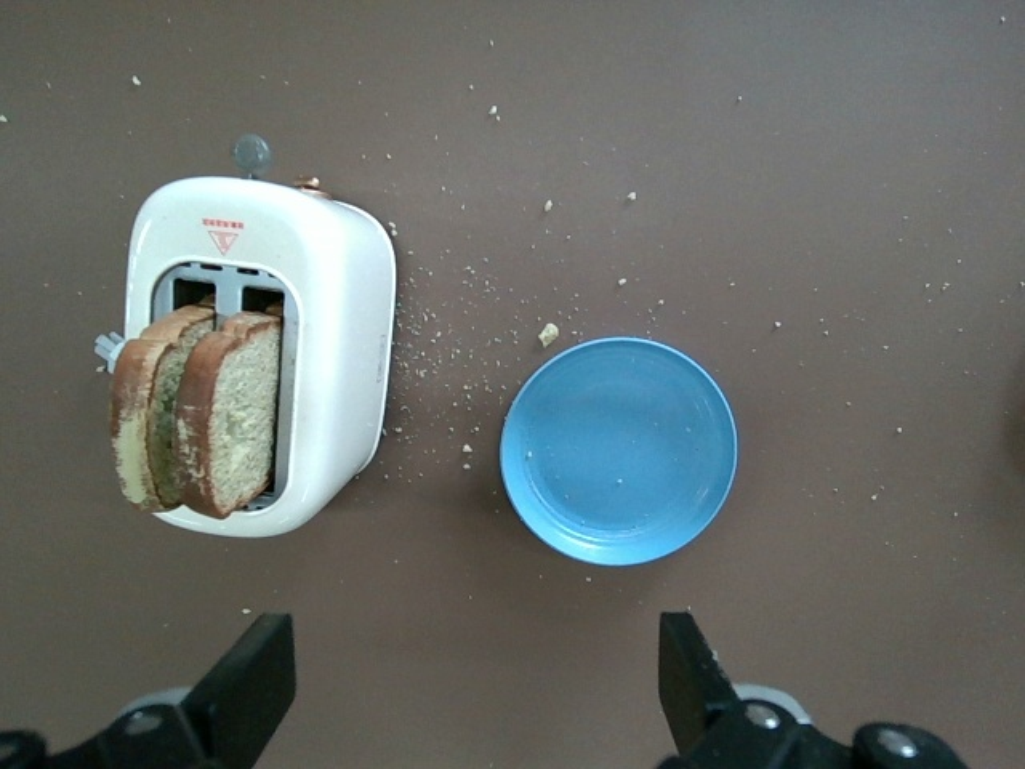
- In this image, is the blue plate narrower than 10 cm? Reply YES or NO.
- NO
